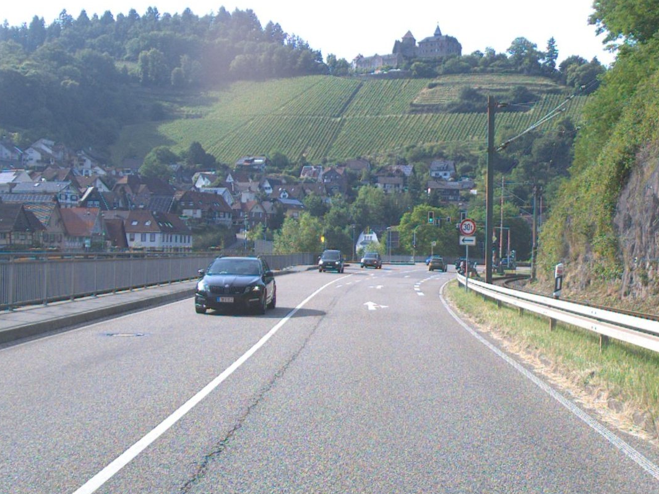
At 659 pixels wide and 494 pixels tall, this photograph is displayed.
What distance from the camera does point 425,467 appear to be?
24.3 feet

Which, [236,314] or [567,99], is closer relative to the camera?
[236,314]

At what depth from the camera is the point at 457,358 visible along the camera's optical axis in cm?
1536

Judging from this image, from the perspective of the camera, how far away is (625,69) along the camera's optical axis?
57.0m

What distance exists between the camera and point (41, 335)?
19.1 metres

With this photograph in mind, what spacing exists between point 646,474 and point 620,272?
126 feet

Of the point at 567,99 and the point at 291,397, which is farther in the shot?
the point at 567,99

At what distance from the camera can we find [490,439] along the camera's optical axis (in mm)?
8530

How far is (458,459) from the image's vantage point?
7616 mm

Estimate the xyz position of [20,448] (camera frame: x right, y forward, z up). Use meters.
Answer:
(-2.47, 8.24, -1.54)

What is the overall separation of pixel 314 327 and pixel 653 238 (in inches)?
870

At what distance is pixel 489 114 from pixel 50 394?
2935 centimetres

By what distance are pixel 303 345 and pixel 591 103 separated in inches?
1840

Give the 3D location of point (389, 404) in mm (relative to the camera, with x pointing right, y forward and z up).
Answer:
(637, 10538, -1582)

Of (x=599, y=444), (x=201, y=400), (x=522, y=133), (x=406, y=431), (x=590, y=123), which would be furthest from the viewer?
(x=590, y=123)

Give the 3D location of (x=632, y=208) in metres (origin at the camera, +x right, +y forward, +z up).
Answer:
(13.35, 43.24, 1.63)

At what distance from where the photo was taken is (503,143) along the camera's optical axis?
37772 mm

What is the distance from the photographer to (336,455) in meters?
7.81

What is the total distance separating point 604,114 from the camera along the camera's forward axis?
60.7 metres

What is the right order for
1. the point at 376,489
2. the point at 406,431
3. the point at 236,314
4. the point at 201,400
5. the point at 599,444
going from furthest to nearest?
the point at 236,314 > the point at 201,400 > the point at 406,431 > the point at 599,444 > the point at 376,489

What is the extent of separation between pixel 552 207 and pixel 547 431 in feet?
176

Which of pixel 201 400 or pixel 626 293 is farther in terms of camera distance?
pixel 626 293

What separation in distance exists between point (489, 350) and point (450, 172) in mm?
20611
